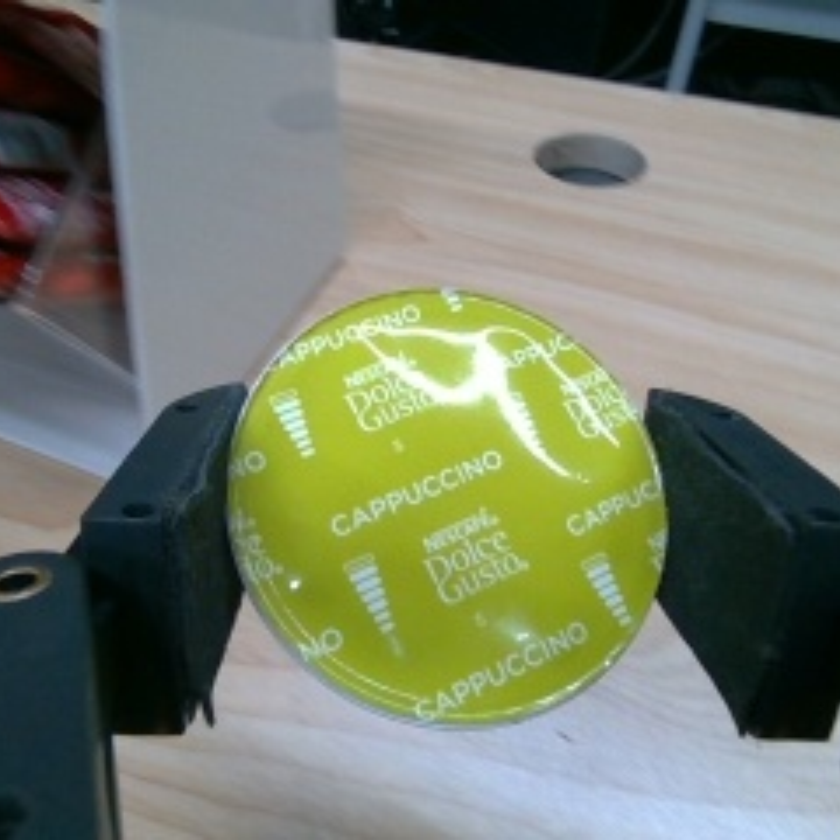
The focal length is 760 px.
If this photo were printed as a transparency, would the white box at [47, 376] appear on the right or left when viewed face-down?
Answer: Right
Were the photo reflected across its horizontal midline, where would the white box at [47, 376] end up, left or right?
Answer: Left
